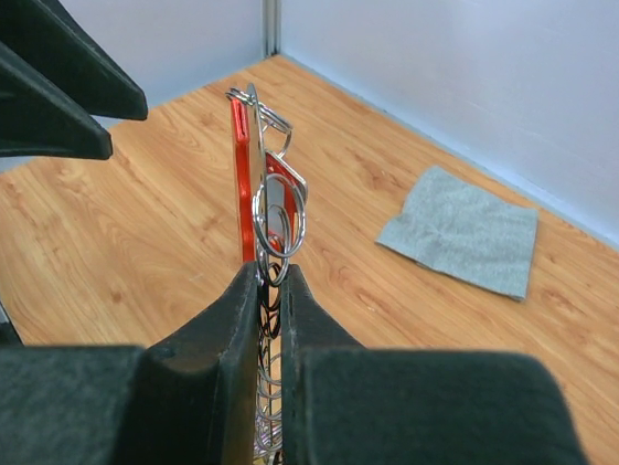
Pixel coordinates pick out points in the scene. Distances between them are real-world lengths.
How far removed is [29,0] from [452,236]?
57.6cm

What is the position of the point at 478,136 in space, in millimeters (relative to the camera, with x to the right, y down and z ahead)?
(295, -169, 757)

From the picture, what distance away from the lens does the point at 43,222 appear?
2.043 feet

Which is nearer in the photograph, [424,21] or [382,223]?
[382,223]

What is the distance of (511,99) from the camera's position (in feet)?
2.241

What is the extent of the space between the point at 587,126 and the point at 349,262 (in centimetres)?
39.5

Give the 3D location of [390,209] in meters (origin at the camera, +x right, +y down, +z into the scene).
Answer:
(0.126, -0.037, 0.683)

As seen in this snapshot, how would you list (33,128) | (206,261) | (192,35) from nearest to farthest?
1. (33,128)
2. (206,261)
3. (192,35)

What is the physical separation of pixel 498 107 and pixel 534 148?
8.8cm

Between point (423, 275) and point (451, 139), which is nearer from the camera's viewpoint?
point (423, 275)

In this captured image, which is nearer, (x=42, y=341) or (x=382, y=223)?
(x=42, y=341)

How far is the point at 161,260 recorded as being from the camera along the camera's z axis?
1.948 feet

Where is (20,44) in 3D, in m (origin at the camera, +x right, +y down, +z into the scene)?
(-0.118, -0.076, 0.166)

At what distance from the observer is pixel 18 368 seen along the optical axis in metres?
0.032

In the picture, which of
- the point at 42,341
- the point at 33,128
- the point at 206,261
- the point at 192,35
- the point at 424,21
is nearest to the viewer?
the point at 33,128

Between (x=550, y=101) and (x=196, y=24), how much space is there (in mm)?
664

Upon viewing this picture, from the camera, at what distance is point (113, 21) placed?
73.0 centimetres

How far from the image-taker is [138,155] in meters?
0.732

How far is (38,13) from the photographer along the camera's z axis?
6.24 inches

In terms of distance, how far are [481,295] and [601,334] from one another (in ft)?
0.495

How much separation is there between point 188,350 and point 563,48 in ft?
2.279

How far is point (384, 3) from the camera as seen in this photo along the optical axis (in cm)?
75.1

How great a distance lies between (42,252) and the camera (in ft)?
1.932
